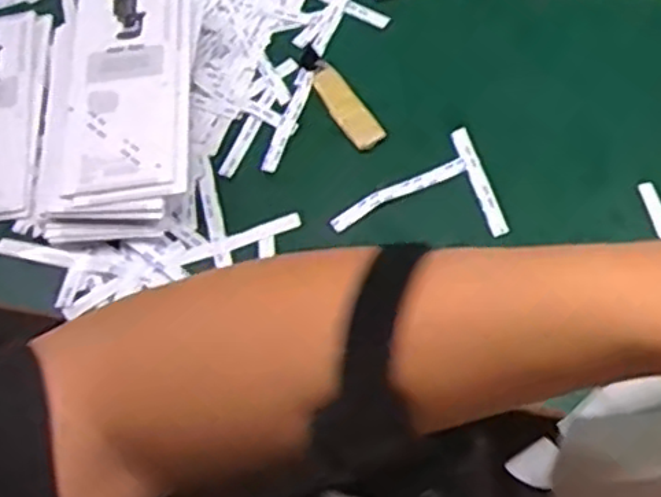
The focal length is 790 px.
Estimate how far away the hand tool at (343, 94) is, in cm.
58.7
